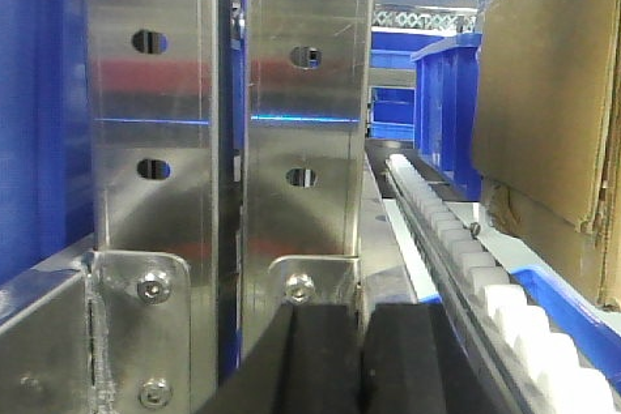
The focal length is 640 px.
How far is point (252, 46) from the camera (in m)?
0.241
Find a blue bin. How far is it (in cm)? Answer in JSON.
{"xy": [447, 63], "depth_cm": 74.4}
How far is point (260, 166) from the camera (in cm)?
25.5
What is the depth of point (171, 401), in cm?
27.0
